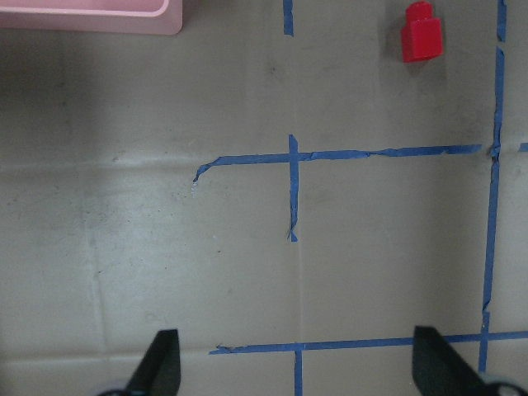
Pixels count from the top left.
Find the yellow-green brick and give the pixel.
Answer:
I can't find the yellow-green brick in this picture.
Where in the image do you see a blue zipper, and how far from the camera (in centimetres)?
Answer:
I can't spot any blue zipper.
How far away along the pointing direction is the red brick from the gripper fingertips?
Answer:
~26.1 cm.
